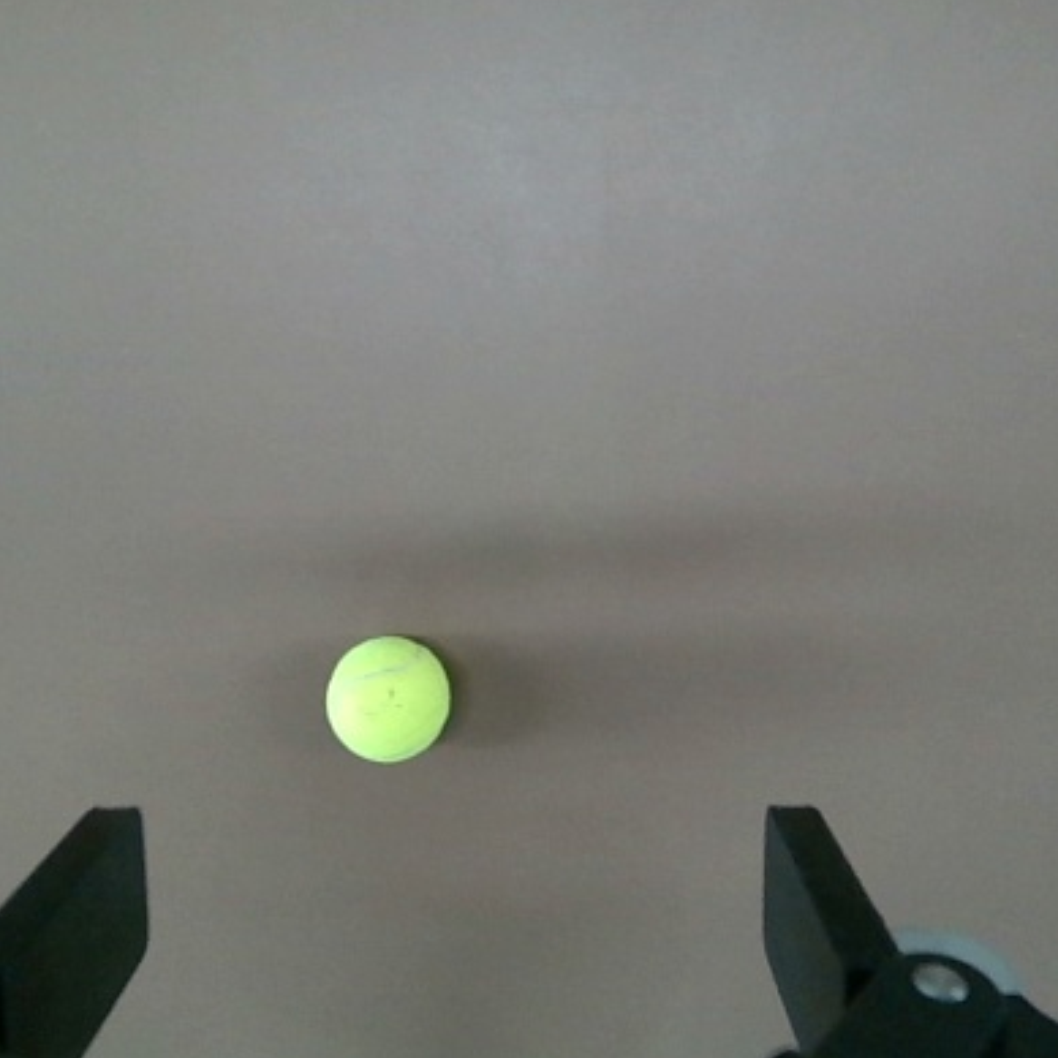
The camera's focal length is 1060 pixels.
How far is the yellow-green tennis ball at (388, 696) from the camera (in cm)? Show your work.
Real span ≈ 6.3 cm
Edges: (388, 637), (388, 762)
Apparent span = 762 − 637 = 125 px
Distance = focal length × real span / apparent span = 1060 × 6.3 / 125 = 53.4 cm
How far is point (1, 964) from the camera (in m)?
0.12
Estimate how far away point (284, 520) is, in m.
0.60
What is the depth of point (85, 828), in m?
0.16
